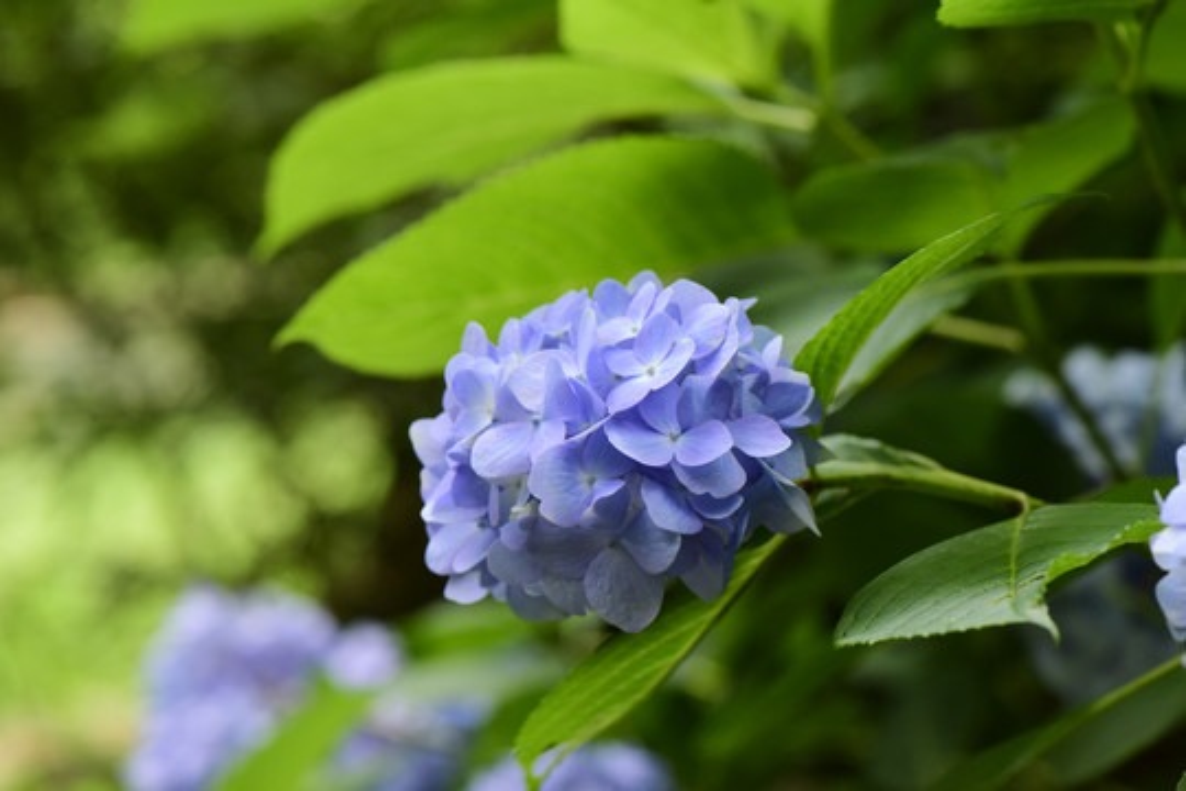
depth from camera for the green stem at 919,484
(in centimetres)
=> 72.2 cm
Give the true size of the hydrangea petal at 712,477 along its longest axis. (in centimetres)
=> 2.1 cm
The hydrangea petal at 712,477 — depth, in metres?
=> 0.655 m
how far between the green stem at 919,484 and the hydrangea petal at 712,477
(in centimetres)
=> 10.1 cm
